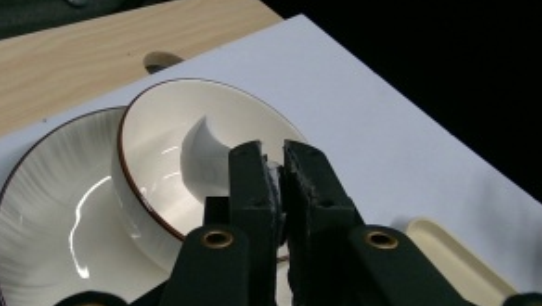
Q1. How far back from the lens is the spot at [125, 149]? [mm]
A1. 193 mm.

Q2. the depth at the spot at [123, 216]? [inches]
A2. 7.0 in.

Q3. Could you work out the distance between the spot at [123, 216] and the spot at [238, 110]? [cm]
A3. 9.6 cm.

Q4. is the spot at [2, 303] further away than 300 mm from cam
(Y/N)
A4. N.

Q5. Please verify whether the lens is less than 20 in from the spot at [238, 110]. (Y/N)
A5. Y.

